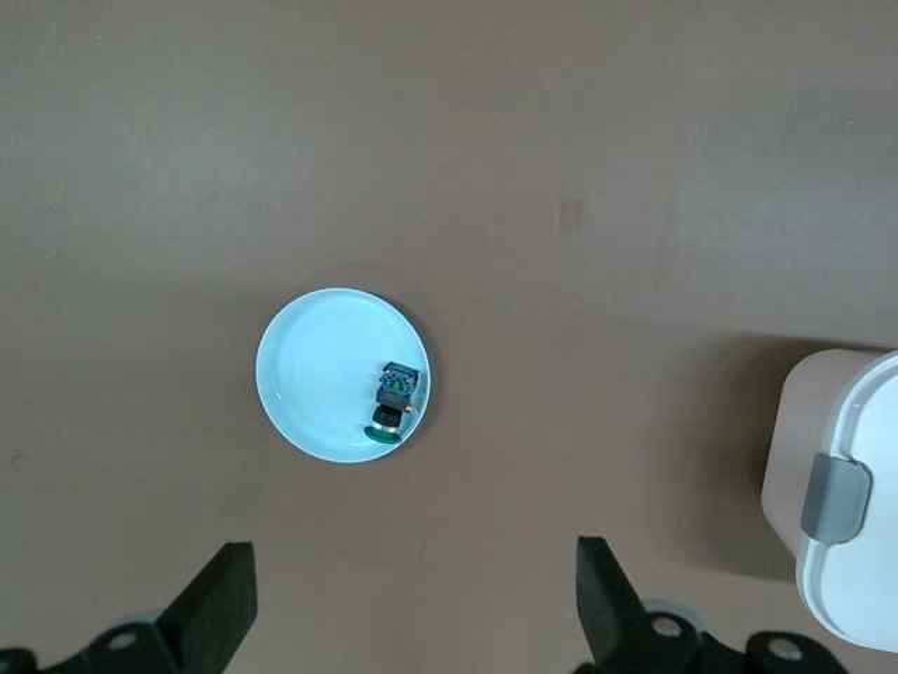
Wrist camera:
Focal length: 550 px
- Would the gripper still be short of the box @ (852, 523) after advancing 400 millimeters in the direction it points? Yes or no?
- No
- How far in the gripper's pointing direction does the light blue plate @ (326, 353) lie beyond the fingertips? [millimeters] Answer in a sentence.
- The light blue plate @ (326, 353) lies ahead of the gripper tips, along the gripper axis, by 416 millimeters.
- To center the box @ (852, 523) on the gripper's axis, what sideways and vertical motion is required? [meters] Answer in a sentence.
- The sideways and vertical offset from the gripper's axis to the box @ (852, 523) is 0.310 meters right and 0.094 meters down.
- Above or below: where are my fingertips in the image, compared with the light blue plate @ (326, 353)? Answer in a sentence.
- The fingertips appear below the light blue plate @ (326, 353) in the image.
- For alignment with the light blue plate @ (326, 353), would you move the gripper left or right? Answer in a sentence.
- With respect to the fingers, the light blue plate @ (326, 353) is located on the left.
